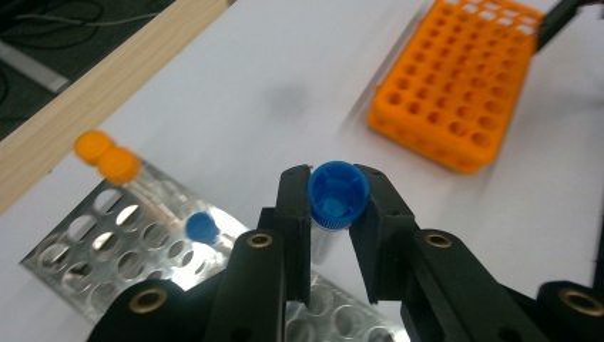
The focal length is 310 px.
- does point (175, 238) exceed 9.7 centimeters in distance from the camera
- yes
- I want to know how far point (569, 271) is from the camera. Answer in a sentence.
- The distance between the camera and point (569, 271) comes out to 28.4 centimeters.
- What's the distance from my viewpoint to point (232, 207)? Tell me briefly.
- Point (232, 207) is at a depth of 30.2 centimeters.
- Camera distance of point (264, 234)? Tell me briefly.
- The picture puts point (264, 234) at a depth of 7.4 centimeters.
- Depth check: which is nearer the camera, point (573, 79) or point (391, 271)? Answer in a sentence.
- Of the two, point (573, 79) and point (391, 271), the one nearest the camera is point (391, 271).
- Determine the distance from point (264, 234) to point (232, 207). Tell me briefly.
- Straight-line distance, point (264, 234) to point (232, 207): 23.6 centimeters.
